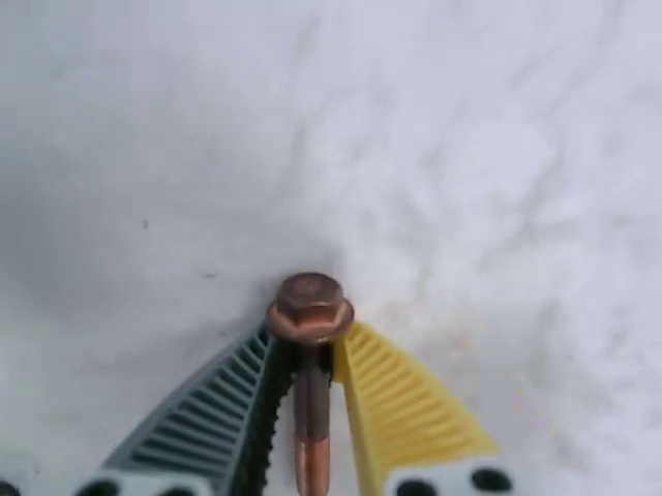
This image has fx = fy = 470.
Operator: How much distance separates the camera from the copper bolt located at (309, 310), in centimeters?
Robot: 10.7 cm.
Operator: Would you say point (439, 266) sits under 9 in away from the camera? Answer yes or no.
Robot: Yes.
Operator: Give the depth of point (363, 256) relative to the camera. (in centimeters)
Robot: 11.6 cm.
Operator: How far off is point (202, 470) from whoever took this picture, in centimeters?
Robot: 8.1 cm.
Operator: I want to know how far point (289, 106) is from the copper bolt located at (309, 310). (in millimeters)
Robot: 45 mm.
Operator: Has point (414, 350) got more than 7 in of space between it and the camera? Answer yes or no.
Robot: No.
